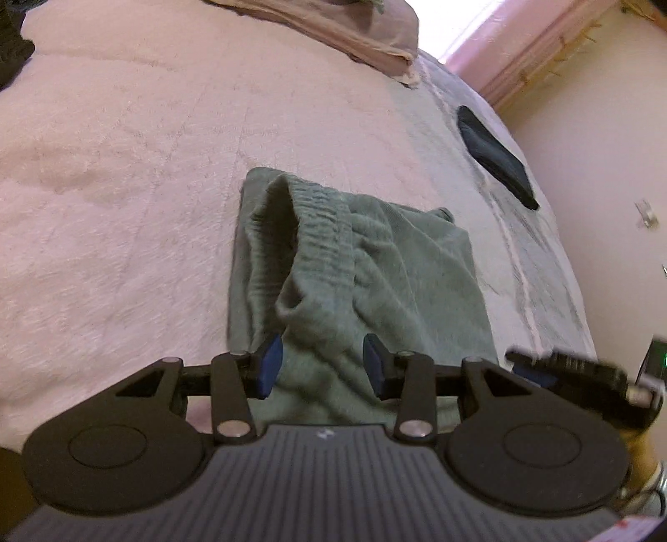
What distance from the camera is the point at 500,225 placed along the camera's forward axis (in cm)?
58.4

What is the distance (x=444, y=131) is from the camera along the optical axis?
665 mm

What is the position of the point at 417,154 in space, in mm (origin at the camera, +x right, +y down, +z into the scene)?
(155, -226, 513)

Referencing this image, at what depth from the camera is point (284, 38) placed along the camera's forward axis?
49.6cm

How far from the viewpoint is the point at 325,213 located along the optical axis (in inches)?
7.72

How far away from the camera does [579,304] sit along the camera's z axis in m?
0.716

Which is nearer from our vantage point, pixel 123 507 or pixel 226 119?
pixel 123 507

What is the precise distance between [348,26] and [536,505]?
2.597 ft

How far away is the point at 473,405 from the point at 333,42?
2.457ft

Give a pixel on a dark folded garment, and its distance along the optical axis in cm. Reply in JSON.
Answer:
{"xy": [495, 159], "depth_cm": 71.7}

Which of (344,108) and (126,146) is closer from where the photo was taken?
(126,146)

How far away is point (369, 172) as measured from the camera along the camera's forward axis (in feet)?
1.327

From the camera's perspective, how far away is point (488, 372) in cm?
8.8

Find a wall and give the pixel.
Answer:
[605,166]

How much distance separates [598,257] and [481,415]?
6.016ft

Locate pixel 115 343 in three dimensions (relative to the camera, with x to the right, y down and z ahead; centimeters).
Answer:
(-13.9, 4.1, 16.3)

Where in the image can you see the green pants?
(397, 272)

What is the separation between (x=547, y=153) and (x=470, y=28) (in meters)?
0.990

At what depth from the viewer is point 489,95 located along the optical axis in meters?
1.657

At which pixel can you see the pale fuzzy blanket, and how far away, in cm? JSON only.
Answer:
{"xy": [126, 209], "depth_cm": 20.3}

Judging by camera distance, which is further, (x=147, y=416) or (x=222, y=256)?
(x=222, y=256)
